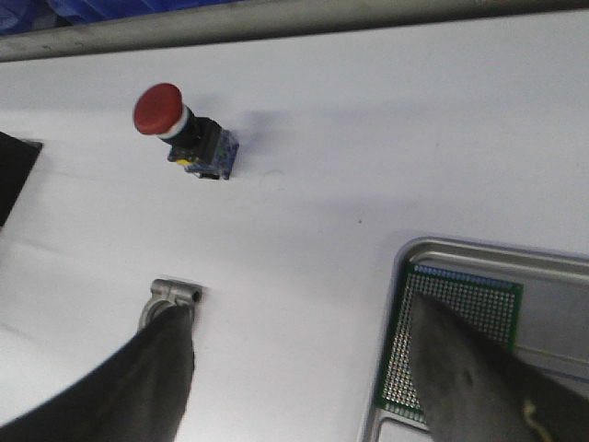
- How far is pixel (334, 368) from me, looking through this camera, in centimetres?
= 26.1
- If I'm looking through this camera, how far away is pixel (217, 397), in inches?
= 11.2
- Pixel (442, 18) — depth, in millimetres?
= 327
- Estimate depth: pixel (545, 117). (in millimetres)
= 266
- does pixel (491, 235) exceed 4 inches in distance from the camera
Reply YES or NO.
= YES
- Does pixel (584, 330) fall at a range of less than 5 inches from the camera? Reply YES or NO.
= NO
